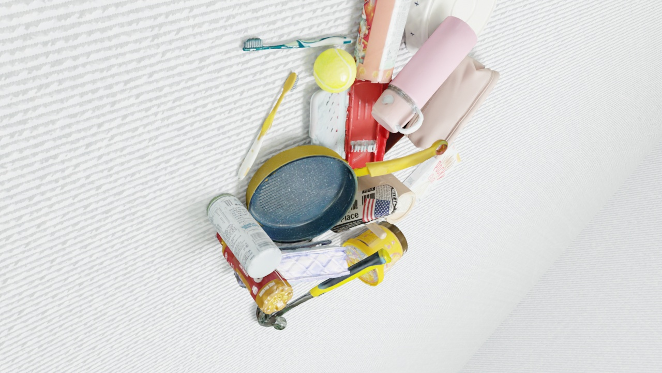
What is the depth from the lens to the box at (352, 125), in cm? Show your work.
Opposite edges: (358, 79), (358, 168)
True size across the line of sight ≈ 15.3 cm
Apparent size = 168 - 79 = 89 px
Focal length ≈ 470 px
Distance from the camera = focal length * true size / apparent size = 470 * 15.3 / 89 = 80.8 cm
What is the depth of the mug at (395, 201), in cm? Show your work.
Opposite edges: (357, 194), (414, 194)
True size across the line of sight ≈ 11.6 cm
Apparent size = 414 - 357 = 57 px
Distance from the camera = focal length * true size / apparent size = 470 * 11.6 / 57 = 95.6 cm
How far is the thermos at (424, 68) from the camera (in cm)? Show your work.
Opposite edges: (466, 22), (386, 129)
True size across the line of sight ≈ 21.2 cm
Apparent size = sqrt((466 - 386)^2 + (129 - 22)^2) = 134 px
Distance from the camera = focal length * true size / apparent size = 470 * 21.2 / 134 = 74.4 cm
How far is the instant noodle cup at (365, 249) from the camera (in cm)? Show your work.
Opposite edges: (348, 265), (397, 226)
True size across the line of sight ≈ 14.0 cm
Apparent size = sqrt((397 - 348)^2 + (265 - 226)^2) = 63 px
Distance from the camera = focal length * true size / apparent size = 470 * 14.0 / 63 = 104.4 cm
